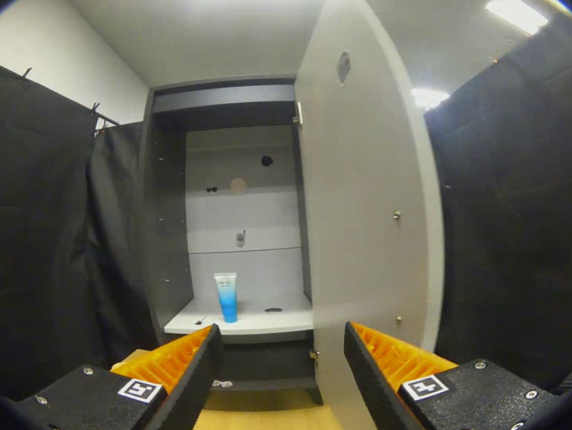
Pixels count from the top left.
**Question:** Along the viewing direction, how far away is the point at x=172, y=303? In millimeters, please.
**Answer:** 566mm

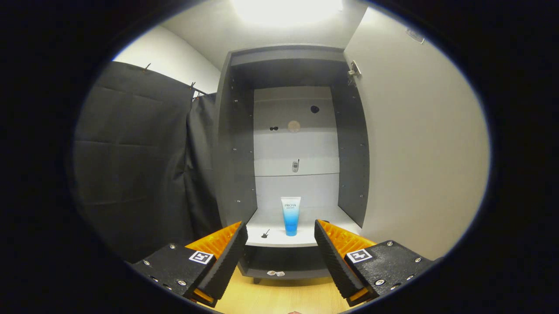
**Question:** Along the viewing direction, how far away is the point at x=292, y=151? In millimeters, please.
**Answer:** 577mm

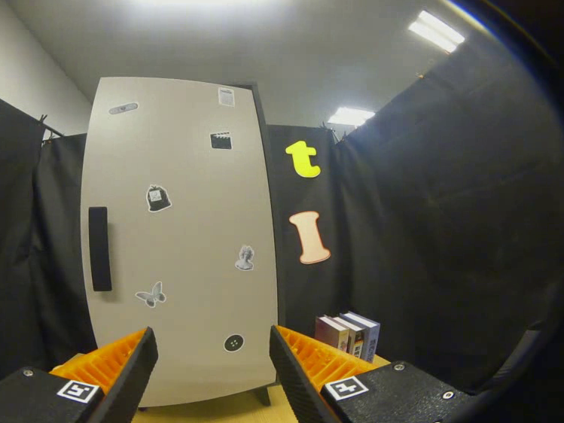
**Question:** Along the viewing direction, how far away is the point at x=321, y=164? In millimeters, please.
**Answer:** 1953mm

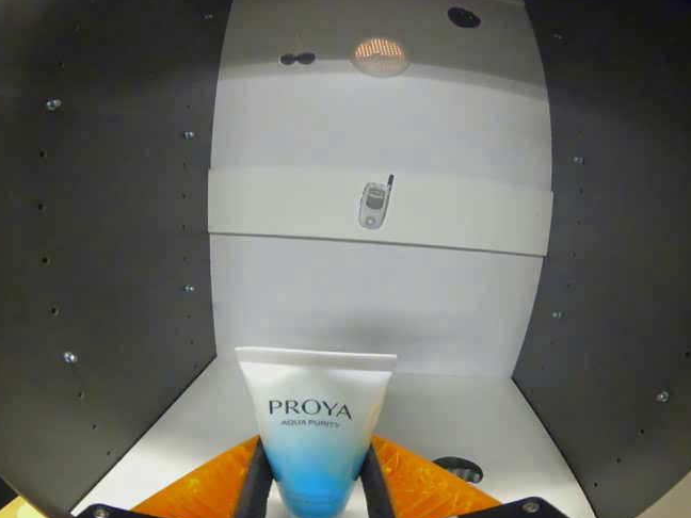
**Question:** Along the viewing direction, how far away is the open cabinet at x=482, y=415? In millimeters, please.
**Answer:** 266mm

